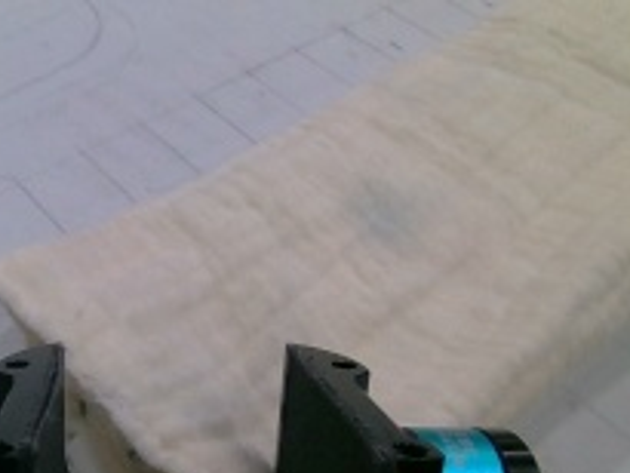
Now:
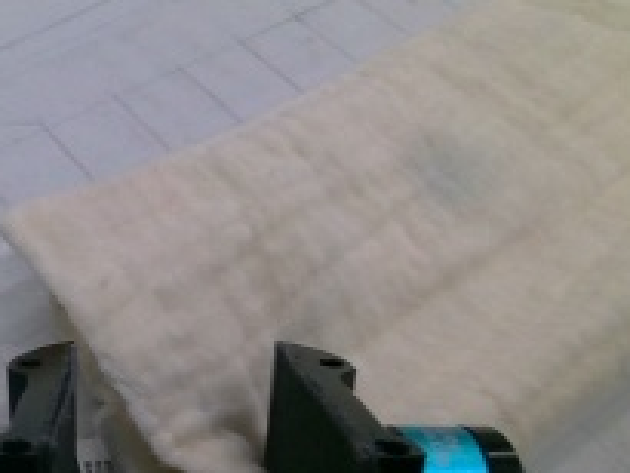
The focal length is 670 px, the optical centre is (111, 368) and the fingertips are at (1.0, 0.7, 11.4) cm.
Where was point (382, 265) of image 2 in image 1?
[335, 302]
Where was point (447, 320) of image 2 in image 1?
[402, 344]
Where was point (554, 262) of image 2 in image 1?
[491, 287]
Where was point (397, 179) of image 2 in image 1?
[343, 224]
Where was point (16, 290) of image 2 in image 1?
out of view
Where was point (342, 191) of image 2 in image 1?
[293, 238]
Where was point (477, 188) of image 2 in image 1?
[414, 229]
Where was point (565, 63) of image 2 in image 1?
[485, 112]
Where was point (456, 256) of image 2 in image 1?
[401, 289]
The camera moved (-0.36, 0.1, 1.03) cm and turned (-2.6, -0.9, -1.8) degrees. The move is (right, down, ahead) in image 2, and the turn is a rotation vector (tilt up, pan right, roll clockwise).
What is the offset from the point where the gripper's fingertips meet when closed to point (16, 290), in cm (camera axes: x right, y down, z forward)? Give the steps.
Match in image 1: out of view, so can't triangulate
Estimated depth ≈ 13.3 cm
Right of the camera = (x − centre x) × depth ÷ focal length = (16 − 111) × 13.3 ÷ 670 = -1.9 cm
Down from the camera = (y − centre y) × depth ÷ focal length = (290 − 368) × 13.3 ÷ 670 = -1.5 cm
Offset = (right, down, depth) − fingertips = (-1.9, -1.5, 13.3) − (1.0, 0.7, 11.4) = (-2.9, -2.2, 1.9) cm
Between the fingers? no
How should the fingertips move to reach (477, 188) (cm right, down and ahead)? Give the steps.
Match in image 1: (414, 229)
Lens distortion: small
Corrected for the turn = (414, 229) rotated by (2.6, 0.9, 1.8) degrees = (435, 206)
Disparity in x = 435 − 477 = -42 px
Pixels from centre = 435 − 111 = 324 px
Depth = (focal length × move right − pixels from centre × move ahead) ÷ disparity = (670 × (-0.36) − 324 × 1.03) ÷ (-42) = (-241.2 − 333.72) ÷ (-42) = -574.92 ÷ (-42) = 13.7 cm
Right of the camera = (x − centre x) × depth ÷ focal length = (477 − 111) × 13.7 ÷ 670 = 7.5 cm
Down from the camera = (y − centre y) × depth ÷ focal length = (188 − 368) × 13.7 ÷ 670 = -3.7 cm
Offset = (right, down, depth) − fingertips = (7.5, -3.7, 13.7) − (1.0, 0.7, 11.4) = (6.5, -4.4, 2.3) cm
Between the fingers? no
